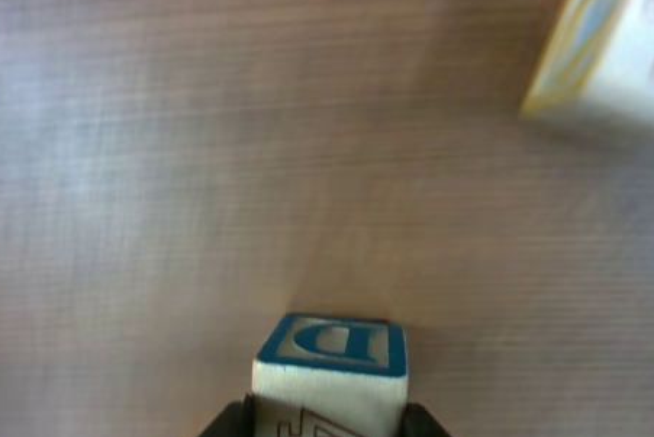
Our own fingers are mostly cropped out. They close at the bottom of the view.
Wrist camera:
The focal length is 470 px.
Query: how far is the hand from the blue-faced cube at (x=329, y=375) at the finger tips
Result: 1.4 cm
